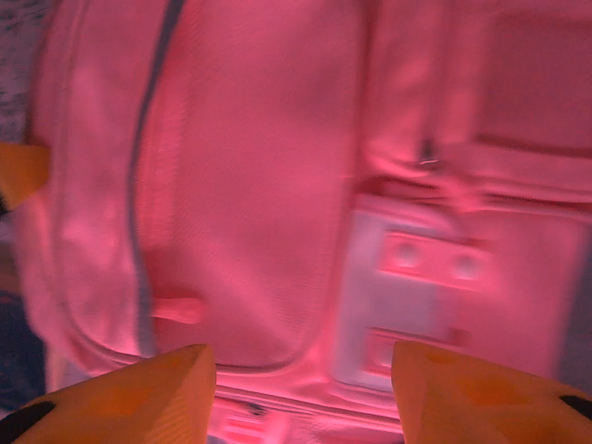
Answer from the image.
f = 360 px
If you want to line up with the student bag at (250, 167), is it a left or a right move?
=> Left
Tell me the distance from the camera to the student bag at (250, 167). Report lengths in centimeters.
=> Approx. 19.9 centimeters
